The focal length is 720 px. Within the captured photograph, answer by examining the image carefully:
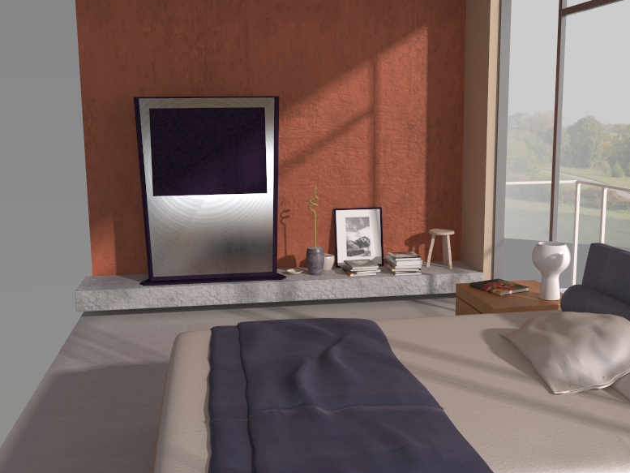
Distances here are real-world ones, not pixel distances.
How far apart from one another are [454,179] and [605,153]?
16598 millimetres

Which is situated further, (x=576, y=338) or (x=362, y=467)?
(x=576, y=338)

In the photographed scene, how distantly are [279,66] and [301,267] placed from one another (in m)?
1.86

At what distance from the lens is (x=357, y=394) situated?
2.81 meters

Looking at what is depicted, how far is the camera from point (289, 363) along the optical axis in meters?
3.17

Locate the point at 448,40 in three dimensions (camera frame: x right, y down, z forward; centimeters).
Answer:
(125, -182, 668)

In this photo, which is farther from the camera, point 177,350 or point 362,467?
point 177,350

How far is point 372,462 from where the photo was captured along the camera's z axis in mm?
2264

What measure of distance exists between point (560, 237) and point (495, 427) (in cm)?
2133

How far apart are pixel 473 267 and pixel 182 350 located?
12.7 feet

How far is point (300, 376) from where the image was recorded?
9.53 feet

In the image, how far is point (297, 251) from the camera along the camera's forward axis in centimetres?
679

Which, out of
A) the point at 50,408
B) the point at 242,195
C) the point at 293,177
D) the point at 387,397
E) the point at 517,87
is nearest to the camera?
the point at 387,397

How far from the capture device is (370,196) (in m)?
6.81

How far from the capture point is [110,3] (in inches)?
243

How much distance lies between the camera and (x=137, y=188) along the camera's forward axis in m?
6.47

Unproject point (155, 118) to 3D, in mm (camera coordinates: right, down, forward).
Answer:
(-1333, -988, 6005)

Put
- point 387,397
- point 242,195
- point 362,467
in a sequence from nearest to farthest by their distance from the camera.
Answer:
1. point 362,467
2. point 387,397
3. point 242,195

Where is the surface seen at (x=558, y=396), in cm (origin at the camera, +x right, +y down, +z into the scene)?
(97, 64, 286)

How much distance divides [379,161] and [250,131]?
1.33 metres

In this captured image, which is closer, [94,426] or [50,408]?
[94,426]

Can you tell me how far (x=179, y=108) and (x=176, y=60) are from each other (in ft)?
1.91

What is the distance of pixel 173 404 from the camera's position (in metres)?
2.84
